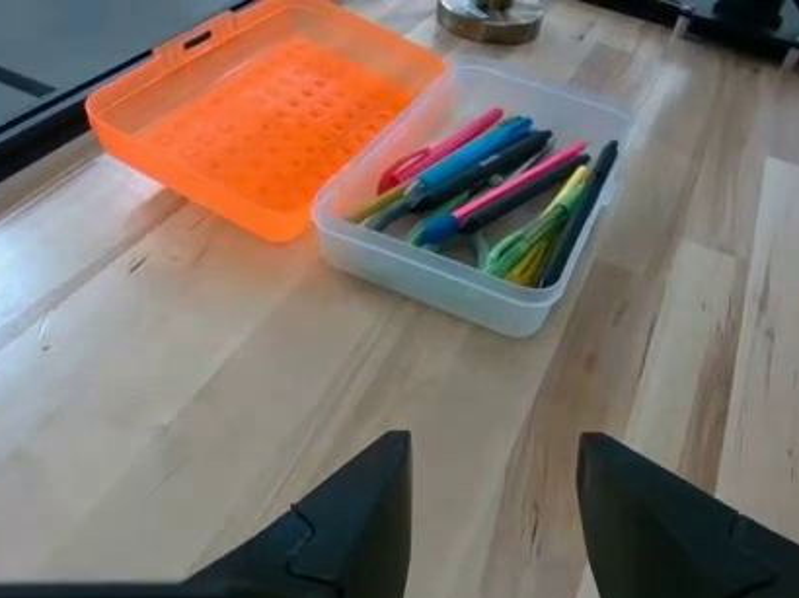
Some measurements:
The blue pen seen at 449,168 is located 11.7 inches from the end effector's fingertips.
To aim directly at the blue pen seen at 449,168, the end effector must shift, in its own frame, up.
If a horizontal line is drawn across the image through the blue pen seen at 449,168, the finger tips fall below it.
